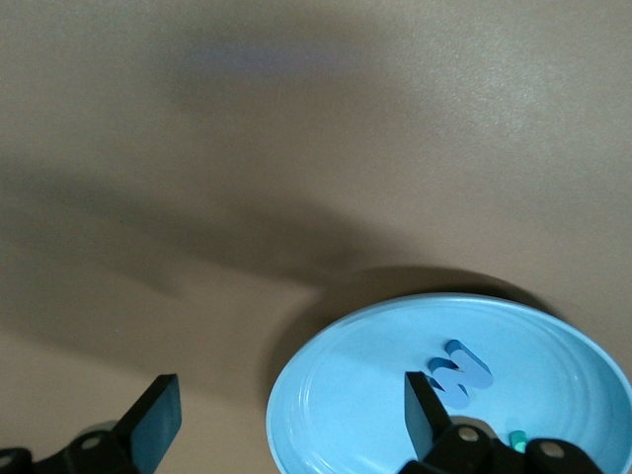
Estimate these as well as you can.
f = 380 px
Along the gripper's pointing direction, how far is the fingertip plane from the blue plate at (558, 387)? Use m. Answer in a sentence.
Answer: To be level with the blue plate at (558, 387), the gripper must still advance 0.042 meters.
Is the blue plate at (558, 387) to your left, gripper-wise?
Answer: no
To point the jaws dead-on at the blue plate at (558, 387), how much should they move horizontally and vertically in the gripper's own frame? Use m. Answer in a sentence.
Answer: Aligning the claw with the blue plate at (558, 387) in the tool frame takes 0.144 meters right and 0.028 meters down.
